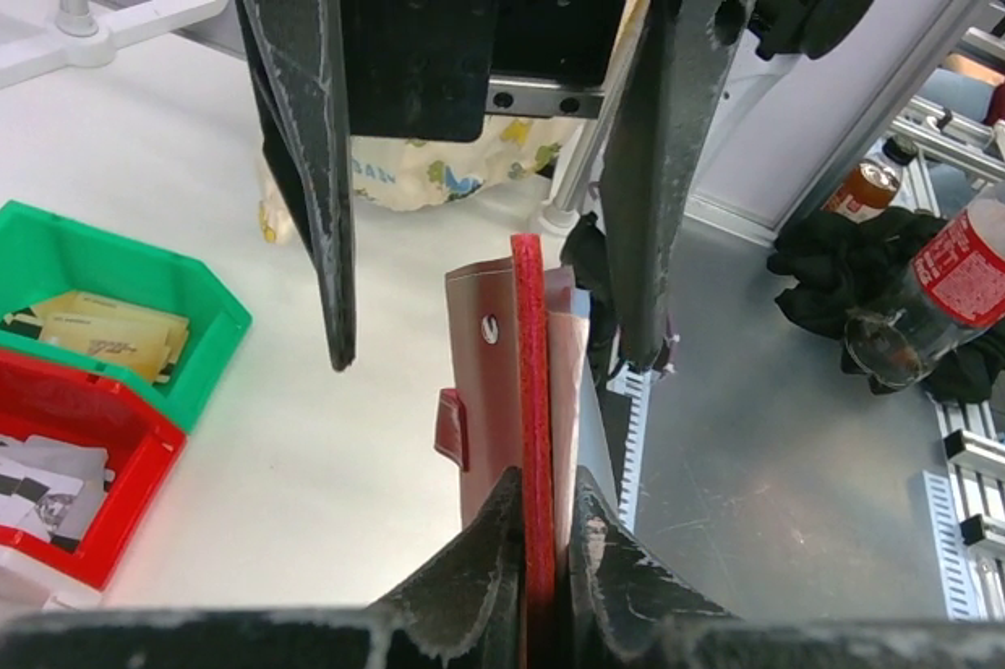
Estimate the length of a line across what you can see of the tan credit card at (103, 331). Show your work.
Physical size ≈ 9.1 cm
Endpoints: (55, 314), (168, 356)
Apparent size = √((168 − 55)² + (356 − 314)²) = 121 px
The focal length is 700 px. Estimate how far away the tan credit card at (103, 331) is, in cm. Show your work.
Distance from the camera = focal length × physical size / apparent size = 700 × 9.1 / 121 = 52.6 cm
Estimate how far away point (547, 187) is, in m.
0.84
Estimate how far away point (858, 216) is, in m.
0.91
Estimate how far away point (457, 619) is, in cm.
7.1
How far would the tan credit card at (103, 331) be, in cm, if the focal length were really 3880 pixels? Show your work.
Distance from the camera = focal length × physical size / apparent size = 3880 × 9.1 / 121 = 291.8 cm
